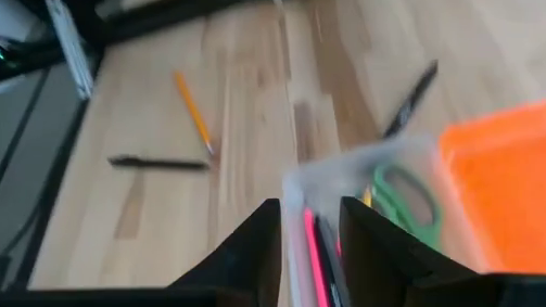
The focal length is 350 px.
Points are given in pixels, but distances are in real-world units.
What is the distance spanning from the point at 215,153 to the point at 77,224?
184 millimetres

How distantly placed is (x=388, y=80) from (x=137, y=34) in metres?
0.432

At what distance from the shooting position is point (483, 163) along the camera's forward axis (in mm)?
293

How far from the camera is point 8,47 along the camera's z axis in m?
0.670

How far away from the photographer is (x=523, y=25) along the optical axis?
0.360 m

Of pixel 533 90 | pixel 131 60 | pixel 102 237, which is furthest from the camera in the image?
pixel 131 60

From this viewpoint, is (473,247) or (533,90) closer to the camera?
(473,247)

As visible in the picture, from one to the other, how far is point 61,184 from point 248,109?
0.876ft

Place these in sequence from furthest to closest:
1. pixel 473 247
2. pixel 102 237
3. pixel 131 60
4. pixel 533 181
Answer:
pixel 131 60 > pixel 102 237 > pixel 533 181 > pixel 473 247

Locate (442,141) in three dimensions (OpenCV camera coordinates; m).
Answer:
(0.144, -0.010, 0.297)

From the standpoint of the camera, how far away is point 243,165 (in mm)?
380

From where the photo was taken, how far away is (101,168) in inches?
17.71

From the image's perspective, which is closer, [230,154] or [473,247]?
[473,247]

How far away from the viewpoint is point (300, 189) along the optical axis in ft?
1.047

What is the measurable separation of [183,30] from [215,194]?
31.2 cm

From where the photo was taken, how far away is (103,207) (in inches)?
16.23

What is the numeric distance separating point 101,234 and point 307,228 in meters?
0.238

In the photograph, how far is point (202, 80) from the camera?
0.476 metres

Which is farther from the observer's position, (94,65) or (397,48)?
(94,65)

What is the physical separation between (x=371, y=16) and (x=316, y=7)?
0.276 feet

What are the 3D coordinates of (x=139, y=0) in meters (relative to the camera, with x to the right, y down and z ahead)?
(-0.241, -0.276, 0.631)

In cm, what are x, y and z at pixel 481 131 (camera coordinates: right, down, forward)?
(17.4, -1.8, 29.0)

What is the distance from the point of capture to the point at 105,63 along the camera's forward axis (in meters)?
0.583
